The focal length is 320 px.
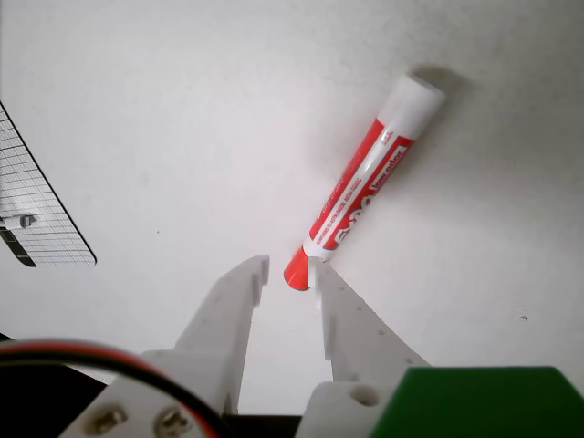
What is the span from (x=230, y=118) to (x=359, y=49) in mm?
55

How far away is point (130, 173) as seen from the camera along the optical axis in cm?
15.8

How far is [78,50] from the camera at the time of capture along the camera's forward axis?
0.421ft

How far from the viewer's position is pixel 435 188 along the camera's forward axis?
5.09 inches

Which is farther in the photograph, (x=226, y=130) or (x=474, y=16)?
(x=226, y=130)

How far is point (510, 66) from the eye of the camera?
0.101 m

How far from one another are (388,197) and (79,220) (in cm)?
17.1

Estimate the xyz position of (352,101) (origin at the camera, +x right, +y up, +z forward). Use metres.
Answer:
(0.023, 0.045, 0.117)

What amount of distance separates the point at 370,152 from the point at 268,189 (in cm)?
5.3

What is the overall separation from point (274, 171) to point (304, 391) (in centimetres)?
18.2

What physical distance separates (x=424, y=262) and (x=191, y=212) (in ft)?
0.387

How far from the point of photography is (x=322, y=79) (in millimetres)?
115

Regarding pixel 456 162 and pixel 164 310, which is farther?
pixel 164 310

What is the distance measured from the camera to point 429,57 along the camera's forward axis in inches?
4.12

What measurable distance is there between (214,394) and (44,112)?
157 mm

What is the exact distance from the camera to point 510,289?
0.489ft

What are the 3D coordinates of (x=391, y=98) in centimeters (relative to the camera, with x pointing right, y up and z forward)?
(3.4, 4.1, 10.5)

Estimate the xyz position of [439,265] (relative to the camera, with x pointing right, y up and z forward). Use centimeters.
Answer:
(7.0, -2.0, 15.0)

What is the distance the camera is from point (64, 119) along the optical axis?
5.83 inches

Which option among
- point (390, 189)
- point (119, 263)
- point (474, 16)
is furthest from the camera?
point (119, 263)

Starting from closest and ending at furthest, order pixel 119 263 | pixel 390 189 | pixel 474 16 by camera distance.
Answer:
1. pixel 474 16
2. pixel 390 189
3. pixel 119 263

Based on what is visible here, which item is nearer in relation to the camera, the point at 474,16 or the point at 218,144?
the point at 474,16

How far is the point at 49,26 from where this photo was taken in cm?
12.5
